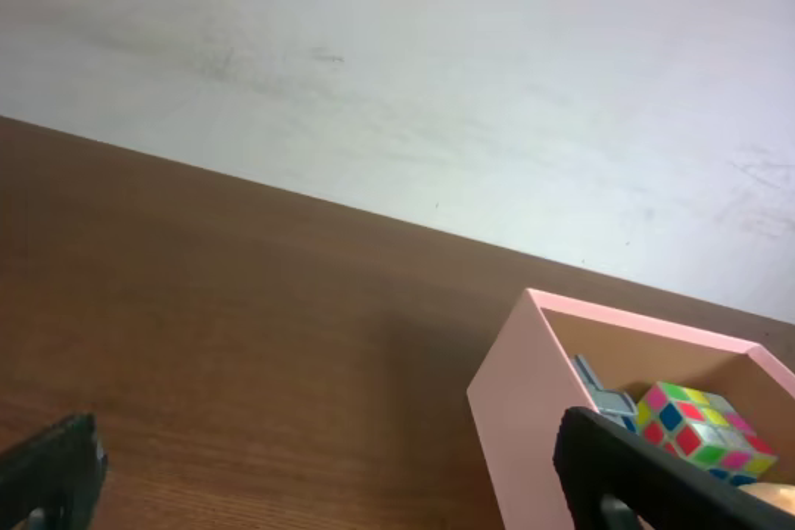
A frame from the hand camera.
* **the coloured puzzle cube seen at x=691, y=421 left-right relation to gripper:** right
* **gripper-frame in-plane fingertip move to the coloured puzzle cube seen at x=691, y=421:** right 9.5 in; down 6.4 in
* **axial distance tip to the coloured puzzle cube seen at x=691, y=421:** 6.7 in
